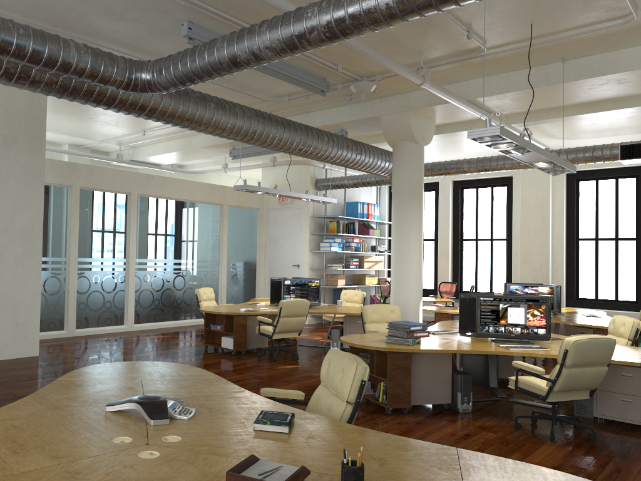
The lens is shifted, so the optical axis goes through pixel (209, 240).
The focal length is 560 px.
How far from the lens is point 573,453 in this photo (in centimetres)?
494

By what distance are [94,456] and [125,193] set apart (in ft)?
32.5

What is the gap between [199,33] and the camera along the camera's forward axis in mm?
6599

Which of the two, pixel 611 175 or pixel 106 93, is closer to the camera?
pixel 106 93

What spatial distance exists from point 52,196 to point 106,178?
129 cm

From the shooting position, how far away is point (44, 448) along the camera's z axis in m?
2.63

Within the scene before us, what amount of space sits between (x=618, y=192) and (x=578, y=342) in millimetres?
10218

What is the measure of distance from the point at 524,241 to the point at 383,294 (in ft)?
11.9

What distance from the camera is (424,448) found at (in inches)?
109

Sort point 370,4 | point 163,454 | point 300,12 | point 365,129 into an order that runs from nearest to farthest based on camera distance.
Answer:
point 163,454, point 370,4, point 300,12, point 365,129

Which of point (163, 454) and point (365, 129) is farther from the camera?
point (365, 129)

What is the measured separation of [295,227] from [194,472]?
12.5 metres

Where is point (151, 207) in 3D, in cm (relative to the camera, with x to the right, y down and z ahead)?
(-134, -75, 1269)

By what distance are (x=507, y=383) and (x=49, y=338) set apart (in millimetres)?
7884

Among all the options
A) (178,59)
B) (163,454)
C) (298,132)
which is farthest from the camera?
(298,132)

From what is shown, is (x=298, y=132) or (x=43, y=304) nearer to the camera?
(x=298, y=132)

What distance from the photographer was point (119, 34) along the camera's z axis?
7.00m

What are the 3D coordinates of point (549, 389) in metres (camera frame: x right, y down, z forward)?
(3.21, 1.41, 5.24)

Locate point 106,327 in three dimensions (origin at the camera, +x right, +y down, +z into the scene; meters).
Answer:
(-2.20, 1.84, 11.79)

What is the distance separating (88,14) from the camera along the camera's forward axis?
6.44 metres

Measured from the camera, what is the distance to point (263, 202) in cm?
1538

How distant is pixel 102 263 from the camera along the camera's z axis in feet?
38.6

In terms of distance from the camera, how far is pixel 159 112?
6.68 m
